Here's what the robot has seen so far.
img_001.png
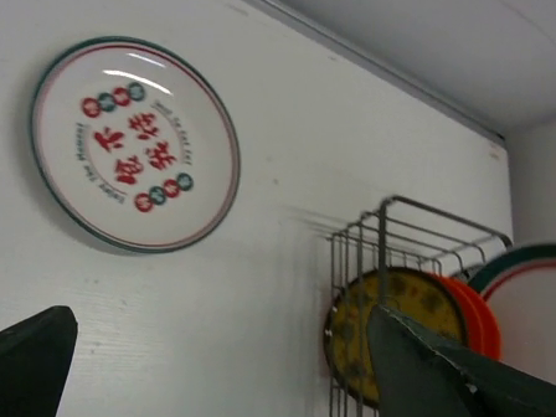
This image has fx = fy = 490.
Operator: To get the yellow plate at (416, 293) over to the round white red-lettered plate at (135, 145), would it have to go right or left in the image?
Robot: left
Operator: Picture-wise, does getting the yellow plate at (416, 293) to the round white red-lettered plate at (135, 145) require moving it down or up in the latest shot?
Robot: up
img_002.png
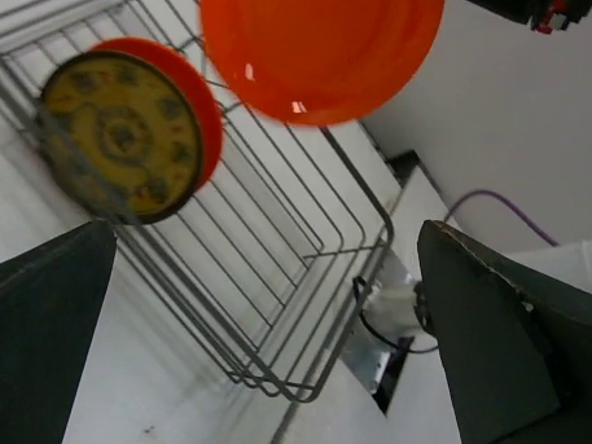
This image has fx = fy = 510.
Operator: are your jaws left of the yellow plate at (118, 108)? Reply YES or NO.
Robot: NO
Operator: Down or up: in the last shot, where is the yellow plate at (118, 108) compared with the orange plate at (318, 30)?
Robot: down
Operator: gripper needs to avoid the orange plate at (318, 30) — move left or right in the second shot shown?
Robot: left
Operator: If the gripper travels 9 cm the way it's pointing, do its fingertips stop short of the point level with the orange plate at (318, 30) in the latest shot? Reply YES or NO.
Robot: YES
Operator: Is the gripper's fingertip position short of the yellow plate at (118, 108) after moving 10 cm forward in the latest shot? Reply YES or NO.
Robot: YES
